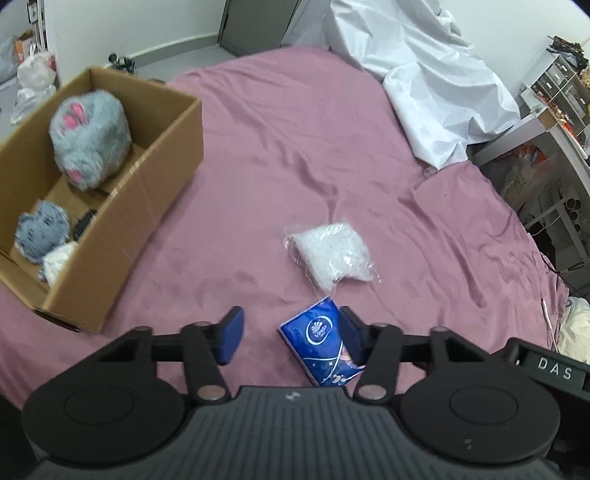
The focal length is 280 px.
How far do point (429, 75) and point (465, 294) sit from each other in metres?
0.51

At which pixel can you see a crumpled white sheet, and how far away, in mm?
(423, 74), 495 mm

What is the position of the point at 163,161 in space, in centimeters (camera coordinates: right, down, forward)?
(-9.3, -6.2, 17.7)

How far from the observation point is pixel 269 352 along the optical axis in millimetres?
209

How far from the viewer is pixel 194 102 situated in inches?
7.29

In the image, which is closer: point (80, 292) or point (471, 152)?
point (80, 292)

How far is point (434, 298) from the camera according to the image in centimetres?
26.7

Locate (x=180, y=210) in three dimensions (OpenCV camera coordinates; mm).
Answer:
(-106, -34, 245)

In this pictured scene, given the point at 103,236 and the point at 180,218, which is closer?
the point at 103,236

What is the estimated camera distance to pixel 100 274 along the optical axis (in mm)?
146

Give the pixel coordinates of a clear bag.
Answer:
[329,254]

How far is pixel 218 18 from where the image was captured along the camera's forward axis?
1062mm

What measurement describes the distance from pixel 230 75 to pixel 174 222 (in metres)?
0.27

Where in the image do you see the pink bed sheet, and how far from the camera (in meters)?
(295, 155), 0.301 meters

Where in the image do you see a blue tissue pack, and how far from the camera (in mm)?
(318, 341), 204 mm

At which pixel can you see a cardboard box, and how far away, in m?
(155, 177), 0.175 m

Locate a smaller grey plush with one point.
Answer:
[40,230]

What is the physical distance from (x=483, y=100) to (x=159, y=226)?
2.282 ft

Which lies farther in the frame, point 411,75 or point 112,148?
point 411,75

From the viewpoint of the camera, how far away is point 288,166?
0.978 ft

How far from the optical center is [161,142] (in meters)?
0.16

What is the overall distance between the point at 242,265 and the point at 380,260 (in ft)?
0.46

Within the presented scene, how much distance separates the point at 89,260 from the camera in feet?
0.43
